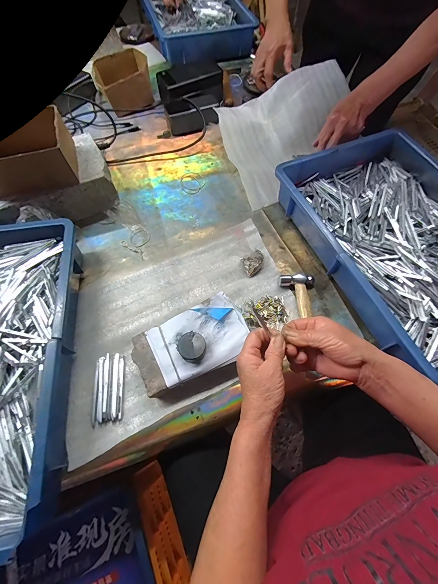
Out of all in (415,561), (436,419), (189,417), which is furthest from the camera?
(189,417)

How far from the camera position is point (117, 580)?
485 mm

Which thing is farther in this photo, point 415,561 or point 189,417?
point 189,417

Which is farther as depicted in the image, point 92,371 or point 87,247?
point 87,247

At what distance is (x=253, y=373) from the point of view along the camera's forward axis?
0.305 m

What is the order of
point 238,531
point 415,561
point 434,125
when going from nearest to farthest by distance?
point 415,561 < point 238,531 < point 434,125

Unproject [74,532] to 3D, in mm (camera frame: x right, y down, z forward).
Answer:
(-285, 476, 517)

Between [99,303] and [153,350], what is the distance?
139 millimetres

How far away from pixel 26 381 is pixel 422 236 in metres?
0.660

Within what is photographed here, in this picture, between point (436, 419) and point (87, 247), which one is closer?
point (436, 419)

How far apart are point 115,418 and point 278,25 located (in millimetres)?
841

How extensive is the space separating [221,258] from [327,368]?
0.261m

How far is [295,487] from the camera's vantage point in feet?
1.093

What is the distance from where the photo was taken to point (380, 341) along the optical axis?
0.410 m

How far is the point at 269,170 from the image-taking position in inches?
21.92

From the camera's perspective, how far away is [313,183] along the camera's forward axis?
52.8 cm

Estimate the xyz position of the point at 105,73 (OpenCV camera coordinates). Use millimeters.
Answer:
(-290, -557, 668)

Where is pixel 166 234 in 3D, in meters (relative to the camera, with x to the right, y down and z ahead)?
(-0.103, -0.113, 0.514)

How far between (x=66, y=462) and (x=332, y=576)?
319 millimetres

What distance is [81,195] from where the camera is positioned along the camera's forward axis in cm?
48.2

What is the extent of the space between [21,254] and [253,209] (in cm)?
42.7

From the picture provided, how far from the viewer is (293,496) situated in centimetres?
31.7

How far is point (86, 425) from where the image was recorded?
363 millimetres
